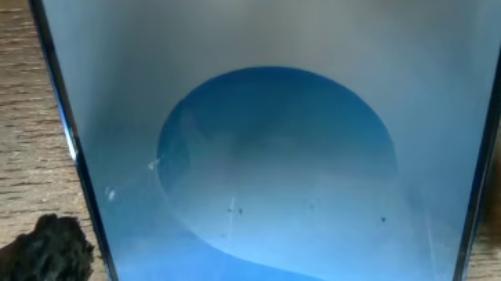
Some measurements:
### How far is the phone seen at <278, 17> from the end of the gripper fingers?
Approximately 51 mm.

